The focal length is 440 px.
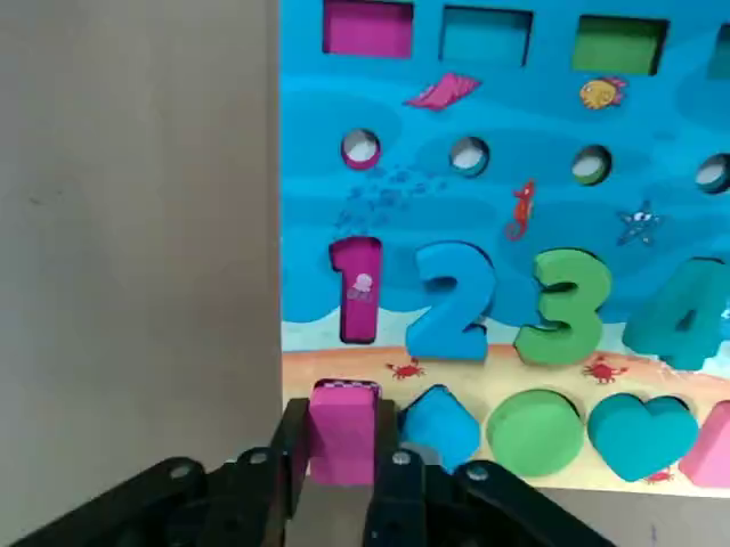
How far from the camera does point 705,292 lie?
0.472 ft

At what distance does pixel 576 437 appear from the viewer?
158mm

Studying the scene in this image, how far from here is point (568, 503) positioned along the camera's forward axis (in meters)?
0.182

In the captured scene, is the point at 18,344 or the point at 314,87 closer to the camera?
the point at 314,87

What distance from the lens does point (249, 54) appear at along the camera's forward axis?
0.426ft

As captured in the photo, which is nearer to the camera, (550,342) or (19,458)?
(550,342)

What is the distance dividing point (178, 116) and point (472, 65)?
89mm

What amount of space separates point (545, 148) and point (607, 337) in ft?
0.230

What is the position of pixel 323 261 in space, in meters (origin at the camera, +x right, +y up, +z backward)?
(-0.014, 0.006, -0.143)

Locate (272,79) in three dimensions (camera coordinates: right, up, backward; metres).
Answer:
(-0.028, 0.060, -0.132)

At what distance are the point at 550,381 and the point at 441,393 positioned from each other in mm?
40

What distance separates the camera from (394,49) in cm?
12.2

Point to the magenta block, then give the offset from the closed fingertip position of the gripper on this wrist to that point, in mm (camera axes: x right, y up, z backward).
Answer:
(343, 435), offset (1, 0, 12)

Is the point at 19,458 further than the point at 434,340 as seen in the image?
Yes

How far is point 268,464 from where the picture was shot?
10.6cm

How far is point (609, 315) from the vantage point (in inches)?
5.88

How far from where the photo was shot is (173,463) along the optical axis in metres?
0.105

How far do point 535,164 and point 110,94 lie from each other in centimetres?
13.1
